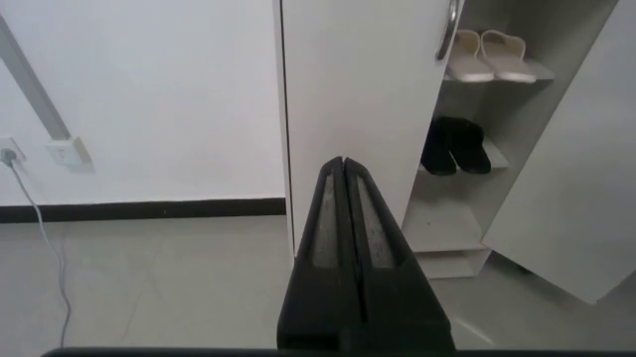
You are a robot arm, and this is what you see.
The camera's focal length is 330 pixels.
Judging from the image, how far is point x=128, y=208 from point x=467, y=78 in cm? Tell me briefly.
Somewhere around 111.5 cm.
Estimate how far from the lens point x=76, y=239 is. Give it in cm. Answer in a sentence.
It's roughly 110.5 cm from the lens.
80 cm — is point x=115, y=253 closer than that to the camera? (Y/N)
N
Checking: how far is point x=76, y=239 from point x=73, y=222 in cm? Answer in a sentence.
They're about 8.8 cm apart.
From point x=109, y=172, how far is point x=115, y=253 in cm? Tell me briefly.
About 27.0 cm apart.
Check whether the distance from the camera to point x=73, y=222 is below 200 cm. (Y/N)
Y
Quick one: depth of point x=109, y=172 in cm? Tell me briefly.
Estimated at 103.8 cm.
